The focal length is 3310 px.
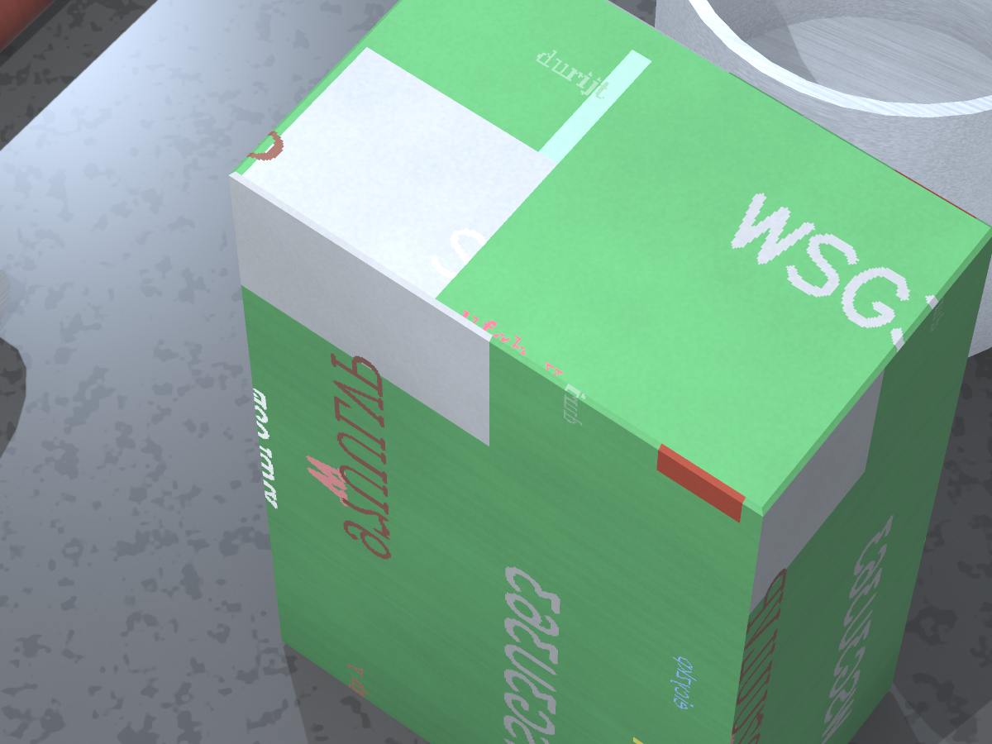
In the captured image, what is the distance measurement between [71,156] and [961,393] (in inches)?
7.61

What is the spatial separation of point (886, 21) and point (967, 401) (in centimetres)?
9.4

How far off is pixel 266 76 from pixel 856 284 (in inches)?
9.64

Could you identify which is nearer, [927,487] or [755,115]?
[755,115]

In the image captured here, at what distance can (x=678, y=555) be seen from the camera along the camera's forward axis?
0.50 metres

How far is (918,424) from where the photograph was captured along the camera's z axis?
1.737 feet

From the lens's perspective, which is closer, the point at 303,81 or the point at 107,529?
the point at 107,529

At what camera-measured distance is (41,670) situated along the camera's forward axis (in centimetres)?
63.7

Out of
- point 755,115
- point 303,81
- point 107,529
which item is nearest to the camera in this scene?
point 755,115

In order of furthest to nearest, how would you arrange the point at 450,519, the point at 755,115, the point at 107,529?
the point at 107,529 → the point at 450,519 → the point at 755,115

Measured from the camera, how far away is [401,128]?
51.1 cm

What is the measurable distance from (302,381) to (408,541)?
0.04 m

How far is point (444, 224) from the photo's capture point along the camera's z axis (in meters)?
0.50

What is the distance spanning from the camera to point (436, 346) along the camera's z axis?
1.655 ft

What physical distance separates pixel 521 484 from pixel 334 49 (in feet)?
0.72

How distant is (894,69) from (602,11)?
19.8cm

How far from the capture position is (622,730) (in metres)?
0.56

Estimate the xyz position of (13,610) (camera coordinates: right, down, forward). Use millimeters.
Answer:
(-94, 46, 644)

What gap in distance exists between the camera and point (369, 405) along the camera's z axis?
0.54 m

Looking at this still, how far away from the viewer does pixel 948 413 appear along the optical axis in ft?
1.79

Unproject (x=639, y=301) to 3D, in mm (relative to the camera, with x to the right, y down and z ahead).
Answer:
(21, -11, 495)

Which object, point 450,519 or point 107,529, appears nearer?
point 450,519

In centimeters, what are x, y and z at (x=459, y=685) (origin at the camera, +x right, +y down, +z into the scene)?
(-0.7, 5.7, 59.8)
